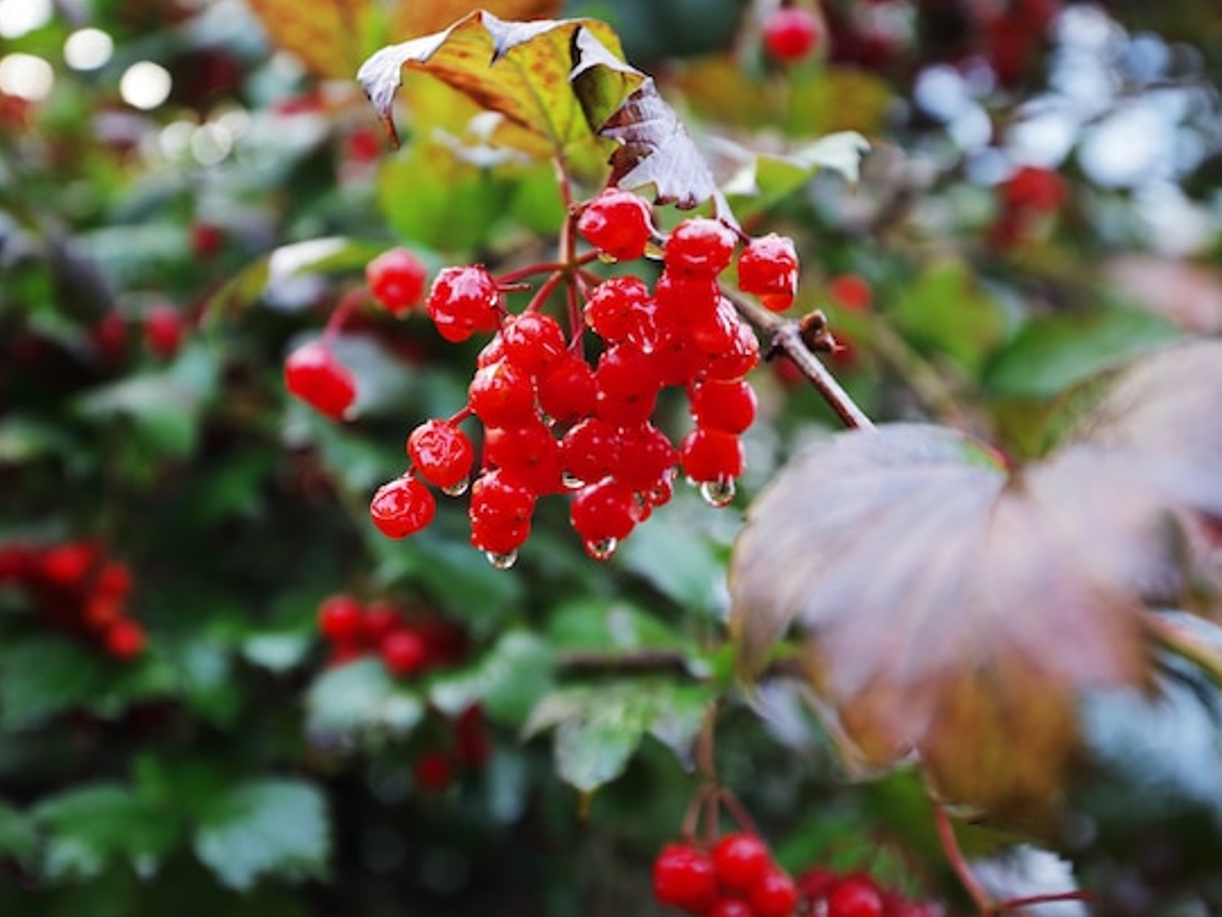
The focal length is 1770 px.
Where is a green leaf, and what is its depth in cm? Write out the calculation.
Pixel: (1074, 348)
Endpoints: (983, 378), (1171, 324)
Span in pixels = √((1171 - 983)² + (378 - 324)²) = 196 px
Actual span ≈ 4.4 cm
Distance = focal length · actual span / span in pixels = 1770 · 4.4 / 196 = 39.7 cm
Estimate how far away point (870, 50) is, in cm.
52.5
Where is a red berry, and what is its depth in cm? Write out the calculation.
Pixel: (500, 513)
Endpoints: (500, 470), (500, 554)
Span in pixels = 554 - 470 = 84 px
Actual span ≈ 1.1 cm
Distance = focal length · actual span / span in pixels = 1770 · 1.1 / 84 = 23.2 cm
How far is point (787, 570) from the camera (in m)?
0.20
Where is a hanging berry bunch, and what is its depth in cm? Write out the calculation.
Pixel: (592, 380)
Endpoints: (385, 534), (778, 236)
Span in pixels = √((778 - 385)² + (534 - 236)²) = 493 px
Actual span ≈ 6.4 cm
Distance = focal length · actual span / span in pixels = 1770 · 6.4 / 493 = 23.0 cm
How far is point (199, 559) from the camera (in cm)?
40.2
